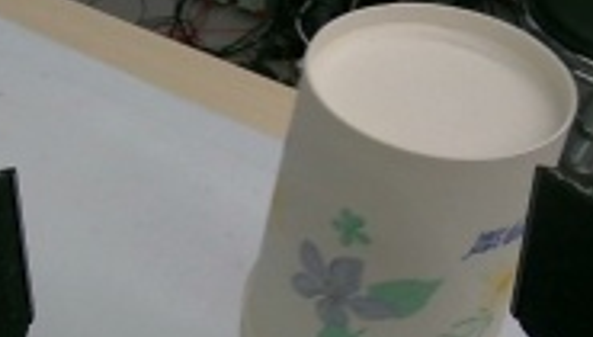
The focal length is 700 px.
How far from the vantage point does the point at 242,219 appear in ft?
1.19

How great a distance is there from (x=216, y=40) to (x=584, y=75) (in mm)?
962

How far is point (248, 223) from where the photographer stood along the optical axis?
36.1 centimetres

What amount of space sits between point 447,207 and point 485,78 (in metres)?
0.04

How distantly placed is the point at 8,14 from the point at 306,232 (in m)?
0.46

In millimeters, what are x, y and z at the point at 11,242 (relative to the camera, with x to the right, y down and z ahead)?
(-43, 11, 100)

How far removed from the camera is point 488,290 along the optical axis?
15.0 centimetres

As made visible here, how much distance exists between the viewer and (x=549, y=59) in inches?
6.18

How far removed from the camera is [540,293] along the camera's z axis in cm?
11.5

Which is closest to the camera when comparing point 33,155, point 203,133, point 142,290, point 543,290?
point 543,290

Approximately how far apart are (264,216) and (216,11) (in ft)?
5.03

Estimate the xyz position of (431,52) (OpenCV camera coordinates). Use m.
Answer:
(0.029, -0.025, 0.164)

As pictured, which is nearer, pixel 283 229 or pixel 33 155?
pixel 283 229

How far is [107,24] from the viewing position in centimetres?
53.3

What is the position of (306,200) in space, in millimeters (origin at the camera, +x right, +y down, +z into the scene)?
(2, 7, 148)

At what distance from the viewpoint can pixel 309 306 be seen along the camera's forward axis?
158mm

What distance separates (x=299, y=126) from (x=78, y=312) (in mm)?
202

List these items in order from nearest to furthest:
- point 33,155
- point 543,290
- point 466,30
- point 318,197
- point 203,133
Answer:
point 543,290, point 318,197, point 466,30, point 33,155, point 203,133

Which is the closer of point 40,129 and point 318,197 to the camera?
point 318,197

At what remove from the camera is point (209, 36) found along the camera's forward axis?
1.73 m

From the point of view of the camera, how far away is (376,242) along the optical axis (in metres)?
0.14

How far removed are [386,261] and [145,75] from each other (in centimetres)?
37.1
